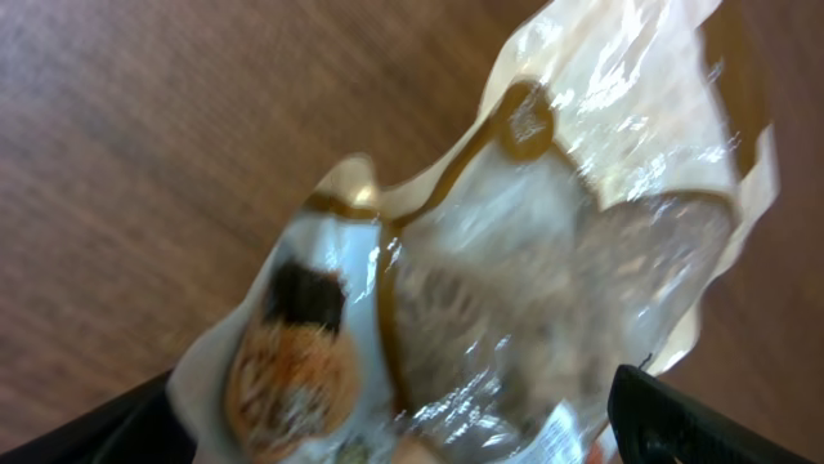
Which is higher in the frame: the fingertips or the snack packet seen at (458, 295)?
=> The snack packet seen at (458, 295)
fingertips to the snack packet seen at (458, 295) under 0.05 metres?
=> Yes
